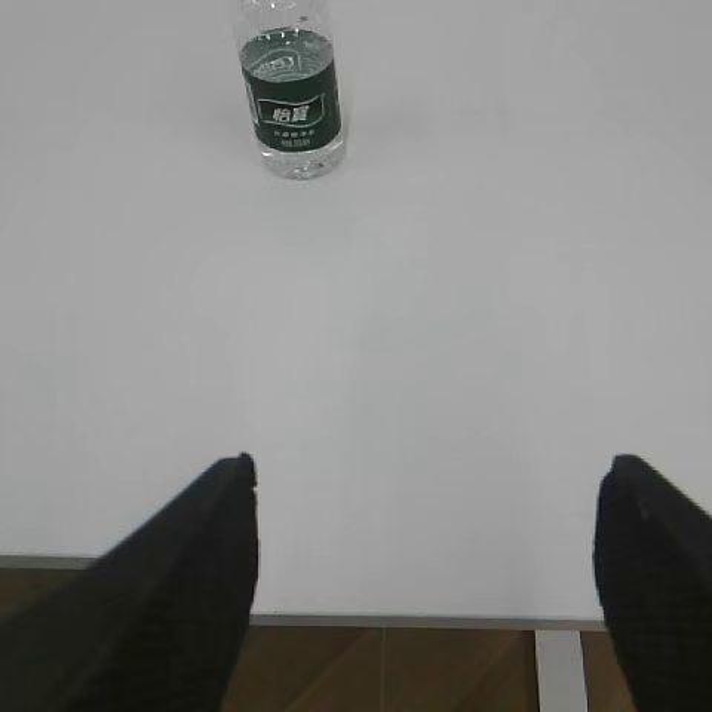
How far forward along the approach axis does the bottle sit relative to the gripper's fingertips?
~37.9 cm

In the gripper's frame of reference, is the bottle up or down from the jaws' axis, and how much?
5.1 cm up

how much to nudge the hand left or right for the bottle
7.7 cm left

